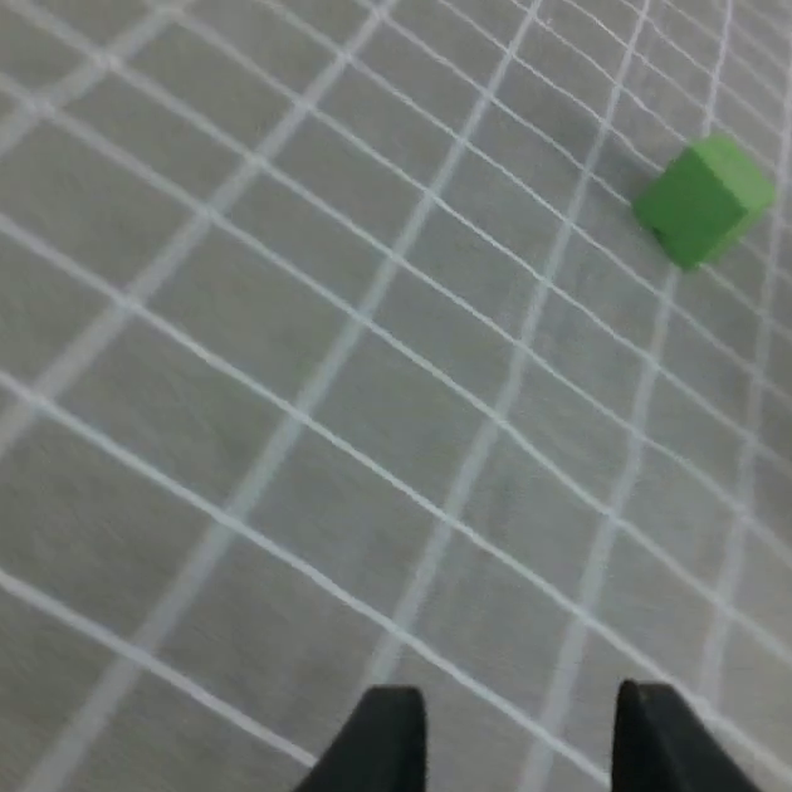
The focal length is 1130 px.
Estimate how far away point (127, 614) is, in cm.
20.7
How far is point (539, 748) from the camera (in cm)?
25.3
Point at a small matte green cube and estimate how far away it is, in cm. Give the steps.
Position in the image: (709, 196)
Endpoints: (661, 243), (747, 157)
Span in pixels = sqrt((747 - 661)^2 + (243 - 157)^2) = 122 px
Actual span: about 4.7 cm
Depth = focal length * actual span / span in pixels = 1130 * 4.7 / 122 = 43.5 cm
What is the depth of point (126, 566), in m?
0.212
